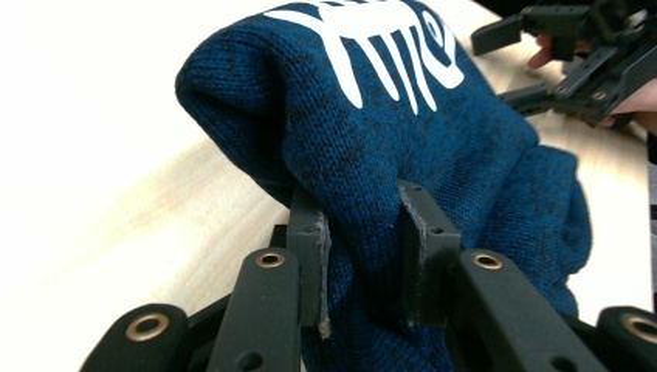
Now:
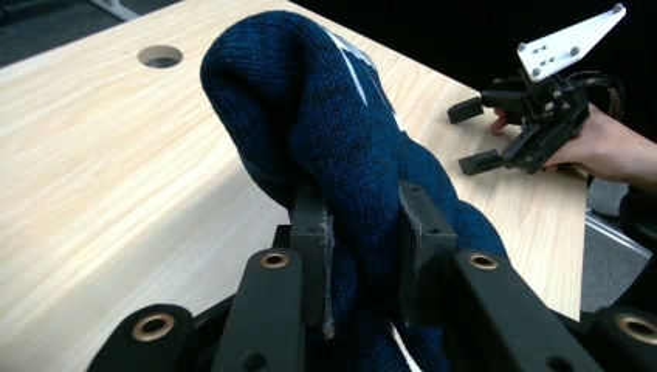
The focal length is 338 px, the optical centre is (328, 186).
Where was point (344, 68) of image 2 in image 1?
moved
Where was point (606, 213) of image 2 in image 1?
hidden
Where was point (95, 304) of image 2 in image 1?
out of view
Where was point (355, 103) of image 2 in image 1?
moved
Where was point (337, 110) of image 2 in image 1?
moved
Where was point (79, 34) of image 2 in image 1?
out of view
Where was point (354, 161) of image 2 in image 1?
moved
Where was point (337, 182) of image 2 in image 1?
moved
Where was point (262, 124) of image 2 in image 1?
moved
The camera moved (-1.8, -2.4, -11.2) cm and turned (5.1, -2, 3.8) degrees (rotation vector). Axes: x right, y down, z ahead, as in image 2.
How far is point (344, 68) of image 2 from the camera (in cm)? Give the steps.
Match in image 1: it moved, so can't triangulate
Estimated depth ≈ 8.6 cm
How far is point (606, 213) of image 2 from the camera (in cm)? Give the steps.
Match in image 1: hidden, so can't triangulate
Estimated depth ≈ 131.3 cm
